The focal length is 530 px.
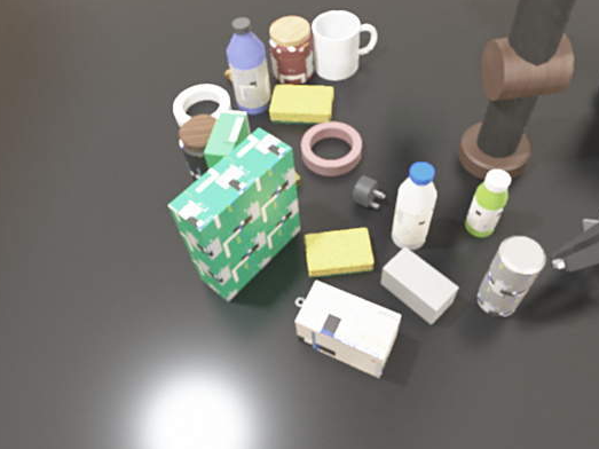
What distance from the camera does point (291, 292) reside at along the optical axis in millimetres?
788

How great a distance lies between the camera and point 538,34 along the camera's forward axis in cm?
66.9

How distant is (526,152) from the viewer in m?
0.863

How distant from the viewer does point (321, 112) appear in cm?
94.5

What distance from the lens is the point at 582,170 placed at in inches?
34.68

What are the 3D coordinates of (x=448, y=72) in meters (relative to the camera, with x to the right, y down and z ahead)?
(0.288, -0.294, 1.026)

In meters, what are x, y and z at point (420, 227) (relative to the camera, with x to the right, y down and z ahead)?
(0.174, 0.004, 0.766)

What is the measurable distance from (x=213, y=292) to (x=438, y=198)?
389mm

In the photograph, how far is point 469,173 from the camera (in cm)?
89.0

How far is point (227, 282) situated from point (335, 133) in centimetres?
35.5

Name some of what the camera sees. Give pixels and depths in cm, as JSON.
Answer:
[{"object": "jar", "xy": [291, 50], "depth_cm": 95.7}, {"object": "bottle", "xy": [249, 69], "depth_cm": 90.7}, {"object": "charger", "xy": [367, 193], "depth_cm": 83.0}]

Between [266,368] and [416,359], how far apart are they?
0.203 metres

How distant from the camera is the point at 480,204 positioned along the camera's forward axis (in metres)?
0.765

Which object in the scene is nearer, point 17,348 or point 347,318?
point 347,318

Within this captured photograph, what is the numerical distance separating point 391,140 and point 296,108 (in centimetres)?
18.0

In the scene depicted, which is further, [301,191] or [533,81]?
[301,191]

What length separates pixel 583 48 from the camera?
3.411 feet
